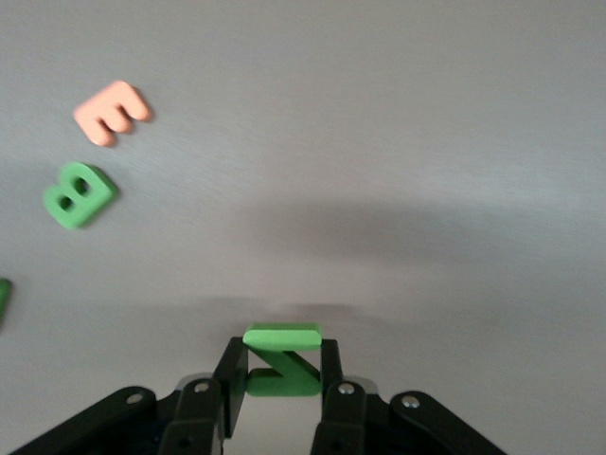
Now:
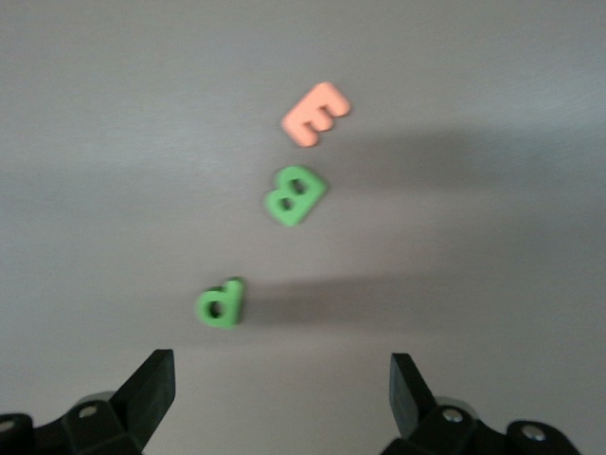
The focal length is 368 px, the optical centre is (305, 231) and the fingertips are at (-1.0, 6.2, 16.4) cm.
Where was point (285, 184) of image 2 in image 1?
[67, 181]
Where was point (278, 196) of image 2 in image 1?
[58, 193]
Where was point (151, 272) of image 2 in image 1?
out of view
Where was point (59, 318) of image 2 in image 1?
out of view
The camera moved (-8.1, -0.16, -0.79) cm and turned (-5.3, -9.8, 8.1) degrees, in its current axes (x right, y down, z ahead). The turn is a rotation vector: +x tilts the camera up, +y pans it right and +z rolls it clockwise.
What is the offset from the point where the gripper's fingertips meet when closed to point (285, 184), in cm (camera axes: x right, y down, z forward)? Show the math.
Same point in image 1: (67, 181)
Lens distortion: small
With the camera's turn undone = (67, 181) rotated by (5.3, 9.8, -8.1) degrees = (139, 179)
Parallax in x = 139 - 285 = -146 px
Pixels from centre = 139 - 305 = -166 px
Depth = (focal length * move right - pixels from centre * move ahead) / parallax = (368 * (-8.1) - (-166) * (-0.79)) / (-146) = (-2980.8 - 131.14) / (-146) = -3111.94 / (-146) = 21.3 cm
Right of the camera = (x - centre x) * depth / focal length = (285 - 305) * 21.3 / 368 = -1.2 cm
Down from the camera = (y - centre y) * depth / focal length = (184 - 231) * 21.3 / 368 = -2.7 cm
Offset = (right, down, depth) - fingertips = (-1.2, -2.7, 21.3) - (-1.0, 6.2, 16.4) = (-0.2, -8.9, 4.9) cm
Would closing now pinch that exact spot? no
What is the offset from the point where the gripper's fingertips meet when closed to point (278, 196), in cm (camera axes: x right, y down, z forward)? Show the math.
Same point in image 1: (58, 193)
Lens distortion: small
With the camera's turn undone = (58, 193) rotated by (5.3, 9.8, -8.1) degrees = (134, 192)
Parallax in x = 134 - 278 = -144 px
Pixels from centre = 134 - 305 = -171 px
Depth = (focal length * move right - pixels from centre * move ahead) / parallax = (368 * (-8.1) - (-171) * (-0.79)) / (-144) = (-2980.8 - 135.09) / (-144) = -3115.89 / (-144) = 21.6 cm
Right of the camera = (x - centre x) * depth / focal length = (278 - 305) * 21.6 / 368 = -1.6 cm
Down from the camera = (y - centre y) * depth / focal length = (196 - 231) * 21.6 / 368 = -2.1 cm
Offset = (right, down, depth) - fingertips = (-1.6, -2.1, 21.6) - (-1.0, 6.2, 16.4) = (-0.6, -8.3, 5.2) cm
Would closing now pinch that exact spot? no
